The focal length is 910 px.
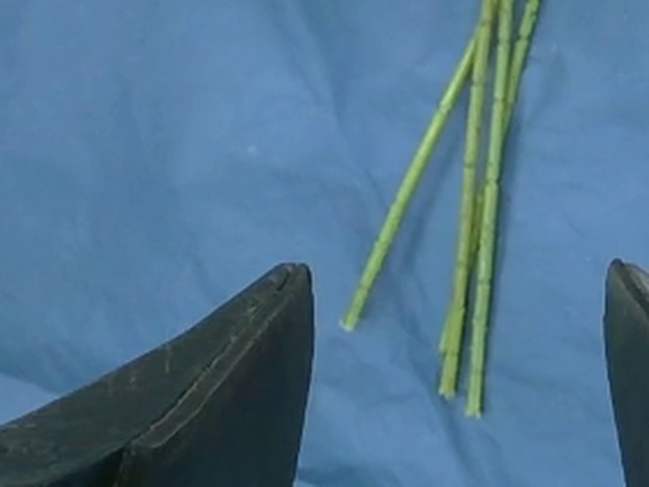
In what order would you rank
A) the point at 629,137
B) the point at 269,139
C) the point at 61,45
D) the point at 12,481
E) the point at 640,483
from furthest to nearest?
the point at 61,45 > the point at 269,139 > the point at 629,137 > the point at 640,483 > the point at 12,481

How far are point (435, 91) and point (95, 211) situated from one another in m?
0.157

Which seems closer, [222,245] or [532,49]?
[532,49]

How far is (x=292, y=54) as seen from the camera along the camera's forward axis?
0.374m

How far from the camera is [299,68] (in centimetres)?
37.3

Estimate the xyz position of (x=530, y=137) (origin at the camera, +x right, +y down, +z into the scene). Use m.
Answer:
(0.078, -0.040, 0.335)

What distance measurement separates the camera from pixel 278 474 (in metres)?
0.125

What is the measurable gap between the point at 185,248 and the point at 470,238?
0.125m

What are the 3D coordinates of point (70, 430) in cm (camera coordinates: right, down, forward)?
(-2.2, 1.6, 8.5)

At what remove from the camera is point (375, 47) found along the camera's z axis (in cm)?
36.0

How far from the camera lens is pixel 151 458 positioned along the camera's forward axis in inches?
3.07

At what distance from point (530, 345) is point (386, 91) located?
0.373 feet

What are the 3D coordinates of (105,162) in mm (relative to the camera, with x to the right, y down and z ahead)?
(-92, -35, 405)

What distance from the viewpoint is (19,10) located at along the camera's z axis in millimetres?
415

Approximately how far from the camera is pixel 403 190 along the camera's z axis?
1.125ft

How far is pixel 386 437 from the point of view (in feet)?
1.195

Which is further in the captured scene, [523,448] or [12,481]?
[523,448]

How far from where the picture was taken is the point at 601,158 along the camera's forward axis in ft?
1.067

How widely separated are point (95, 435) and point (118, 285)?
0.329 m

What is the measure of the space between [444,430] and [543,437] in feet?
0.127

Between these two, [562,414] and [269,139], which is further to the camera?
[269,139]

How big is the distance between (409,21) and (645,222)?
0.121 m

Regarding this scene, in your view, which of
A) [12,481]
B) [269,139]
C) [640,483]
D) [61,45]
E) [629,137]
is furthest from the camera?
[61,45]
